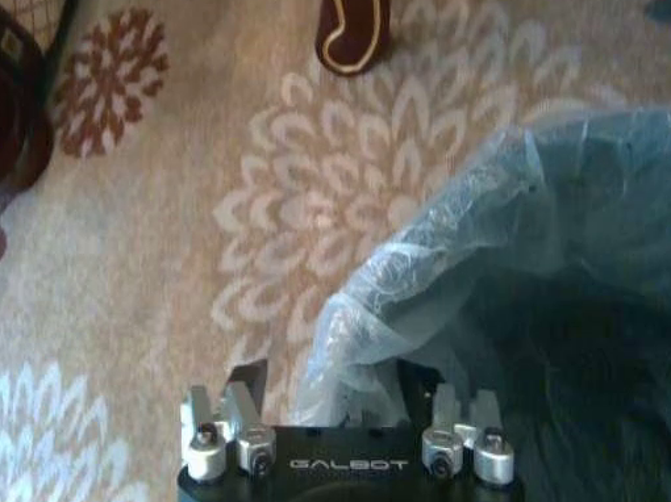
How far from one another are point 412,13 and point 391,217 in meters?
0.20

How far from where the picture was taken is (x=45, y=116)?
60.3cm

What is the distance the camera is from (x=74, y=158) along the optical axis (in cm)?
58.8

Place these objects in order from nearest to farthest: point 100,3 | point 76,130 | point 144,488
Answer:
1. point 144,488
2. point 76,130
3. point 100,3

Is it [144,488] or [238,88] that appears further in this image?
[238,88]

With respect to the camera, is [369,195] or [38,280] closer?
[369,195]

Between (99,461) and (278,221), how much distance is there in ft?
0.87

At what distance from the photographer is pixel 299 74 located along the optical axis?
1.695 feet

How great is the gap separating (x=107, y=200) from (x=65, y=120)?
163 mm

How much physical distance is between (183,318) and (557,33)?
447 millimetres

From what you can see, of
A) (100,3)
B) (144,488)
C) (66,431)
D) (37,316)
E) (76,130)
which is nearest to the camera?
(144,488)

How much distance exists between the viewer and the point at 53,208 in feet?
1.87

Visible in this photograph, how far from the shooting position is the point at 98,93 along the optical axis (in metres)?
0.61

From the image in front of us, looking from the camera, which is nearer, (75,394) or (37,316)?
(75,394)

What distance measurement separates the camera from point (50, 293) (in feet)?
1.72

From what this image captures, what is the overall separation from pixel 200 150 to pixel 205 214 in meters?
0.07

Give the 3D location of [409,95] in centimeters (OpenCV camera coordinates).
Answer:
(7.9, -12.6, 46.3)

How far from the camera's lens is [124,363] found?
46.3 centimetres

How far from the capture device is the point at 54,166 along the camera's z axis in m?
0.59

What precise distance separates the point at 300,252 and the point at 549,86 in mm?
273

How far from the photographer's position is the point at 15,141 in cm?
56.0

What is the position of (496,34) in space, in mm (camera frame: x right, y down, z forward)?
(169, -171, 455)

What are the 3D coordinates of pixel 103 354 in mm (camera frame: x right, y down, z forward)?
(-265, 88, 475)
